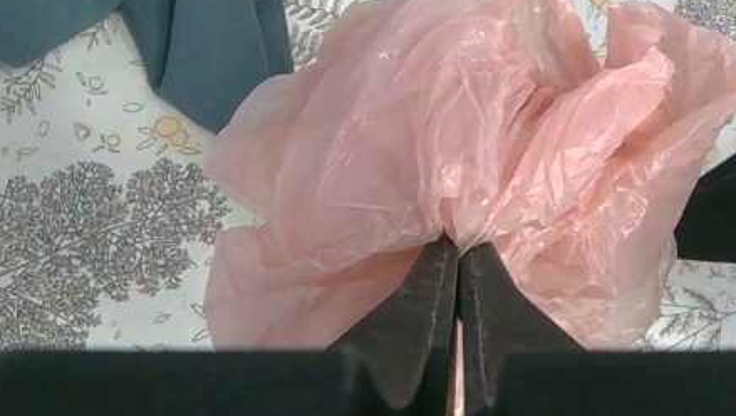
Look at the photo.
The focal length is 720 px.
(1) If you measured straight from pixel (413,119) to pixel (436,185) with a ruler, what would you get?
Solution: 1.5 centimeters
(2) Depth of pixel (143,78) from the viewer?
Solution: 35.9 centimeters
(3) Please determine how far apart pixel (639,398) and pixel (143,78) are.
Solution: 35.4 centimeters
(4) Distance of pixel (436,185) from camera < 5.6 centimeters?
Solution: Nope
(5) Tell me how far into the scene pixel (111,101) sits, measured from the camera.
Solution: 35.6 centimeters
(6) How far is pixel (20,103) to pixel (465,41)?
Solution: 27.3 centimeters
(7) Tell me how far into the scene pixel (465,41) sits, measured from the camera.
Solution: 13.8 centimeters
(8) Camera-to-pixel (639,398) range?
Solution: 3.3 centimeters
